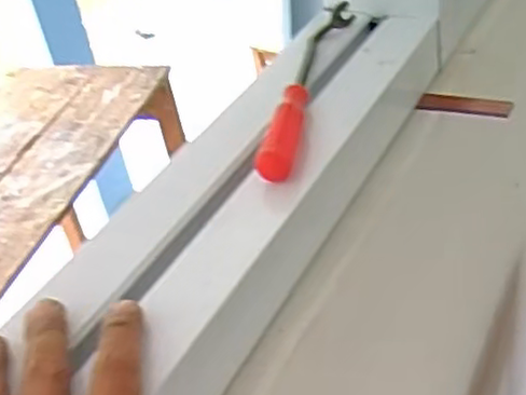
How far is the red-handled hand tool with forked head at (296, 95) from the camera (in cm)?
50.7
